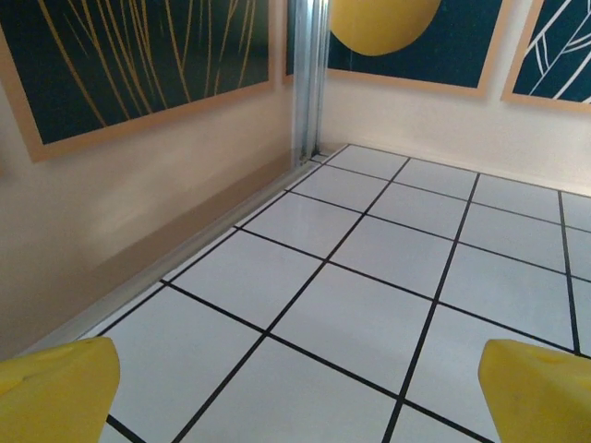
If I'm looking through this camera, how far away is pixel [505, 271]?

About 33.4 cm.

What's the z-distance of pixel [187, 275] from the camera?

About 31.6 cm.

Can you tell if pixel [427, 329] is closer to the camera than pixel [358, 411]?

No.

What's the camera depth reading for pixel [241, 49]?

About 43.2 cm.

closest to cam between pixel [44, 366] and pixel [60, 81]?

Pixel [44, 366].

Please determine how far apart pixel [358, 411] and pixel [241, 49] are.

About 39.8 cm.

